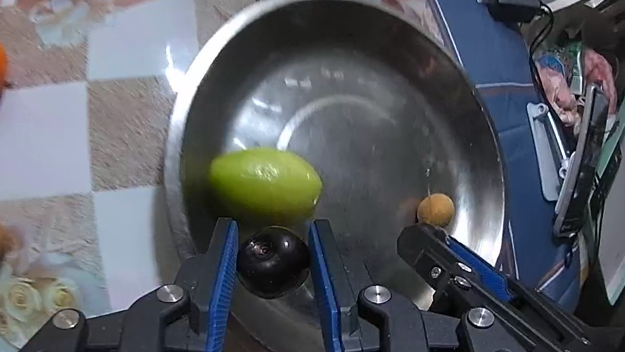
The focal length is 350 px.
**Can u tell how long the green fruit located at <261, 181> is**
0.053 meters.

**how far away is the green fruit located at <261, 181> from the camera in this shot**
0.154 meters.

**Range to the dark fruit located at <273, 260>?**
0.112 meters.

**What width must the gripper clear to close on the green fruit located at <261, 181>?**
0.032 meters.

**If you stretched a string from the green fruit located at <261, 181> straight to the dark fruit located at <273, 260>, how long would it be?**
0.047 meters.

